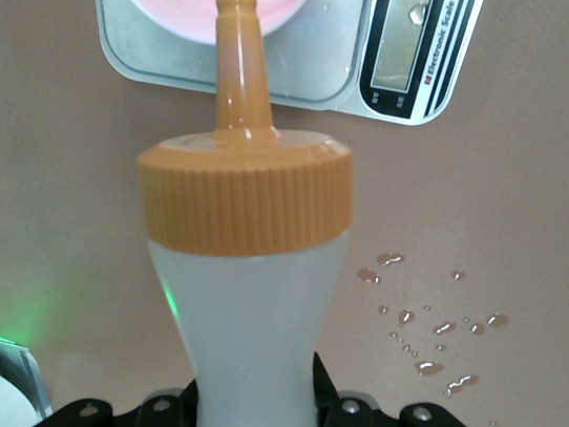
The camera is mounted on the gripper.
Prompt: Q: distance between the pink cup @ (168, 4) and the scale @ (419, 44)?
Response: Roughly 13.6 cm.

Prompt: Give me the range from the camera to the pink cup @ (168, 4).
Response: Roughly 13.9 cm.

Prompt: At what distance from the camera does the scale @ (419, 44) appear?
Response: Roughly 21.5 cm.

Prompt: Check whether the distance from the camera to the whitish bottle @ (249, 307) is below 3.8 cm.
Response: No.

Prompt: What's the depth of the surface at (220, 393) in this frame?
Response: Roughly 9.8 cm.

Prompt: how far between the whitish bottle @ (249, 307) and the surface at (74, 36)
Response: Roughly 26.7 cm.

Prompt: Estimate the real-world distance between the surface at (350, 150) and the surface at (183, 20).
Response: Roughly 15.2 cm.

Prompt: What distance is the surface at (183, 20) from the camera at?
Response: Roughly 13.9 cm.

